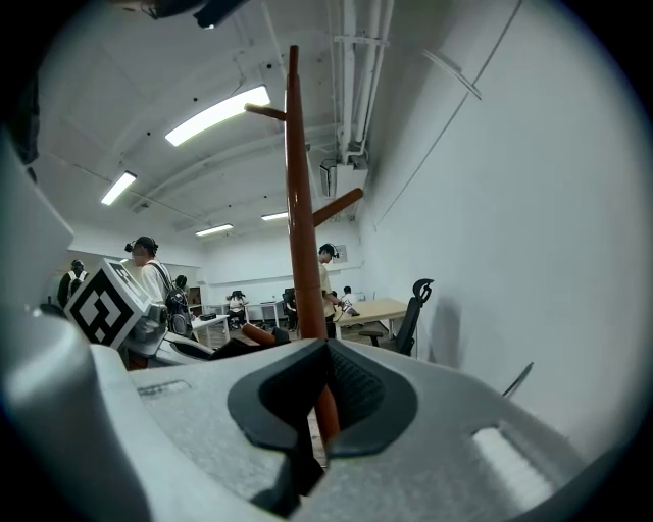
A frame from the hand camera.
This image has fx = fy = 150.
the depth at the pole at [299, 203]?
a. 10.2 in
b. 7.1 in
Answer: b
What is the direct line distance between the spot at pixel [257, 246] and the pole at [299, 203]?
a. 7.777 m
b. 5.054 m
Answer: b
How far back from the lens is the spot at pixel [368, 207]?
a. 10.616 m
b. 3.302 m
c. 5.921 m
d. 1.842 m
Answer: b
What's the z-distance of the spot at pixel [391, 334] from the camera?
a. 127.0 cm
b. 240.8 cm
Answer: b
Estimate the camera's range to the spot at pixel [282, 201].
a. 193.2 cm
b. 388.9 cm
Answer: b
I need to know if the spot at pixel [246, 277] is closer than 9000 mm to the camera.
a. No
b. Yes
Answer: b
